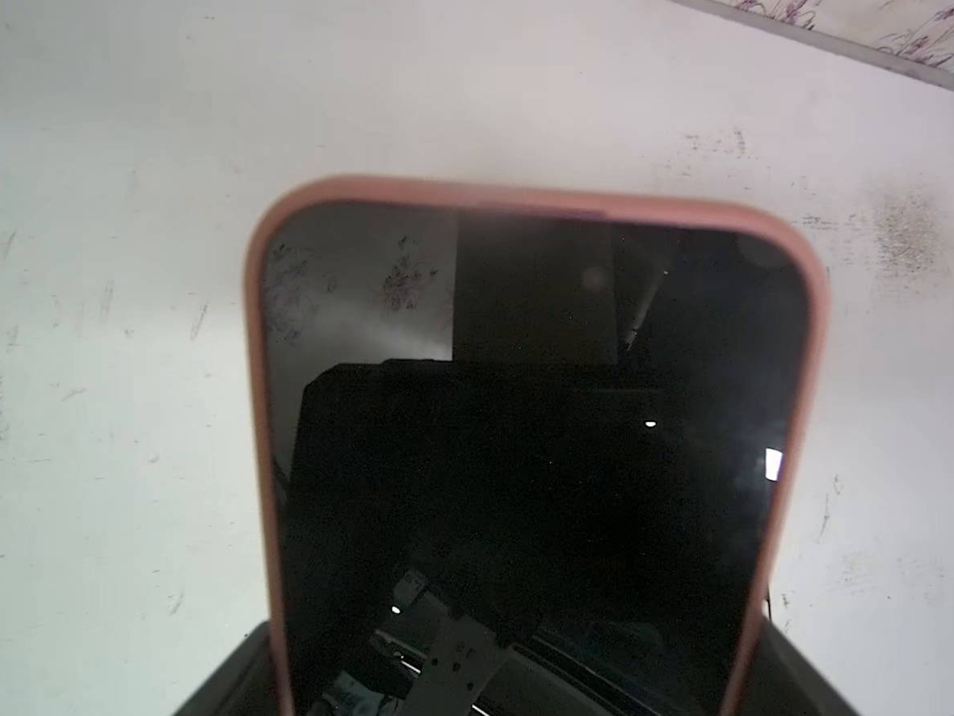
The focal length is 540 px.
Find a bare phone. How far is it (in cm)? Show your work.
Location: (535, 365)
Opposite edges: (262, 502), (783, 502)
Size in the image = 783 − 262 = 521 px
True size ≈ 7.2 cm
Depth = focal length × true size ÷ size in the image = 540 × 7.2 ÷ 521 = 7.5 cm
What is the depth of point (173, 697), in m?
0.241
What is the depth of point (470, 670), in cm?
8.5
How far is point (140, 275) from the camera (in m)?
0.251
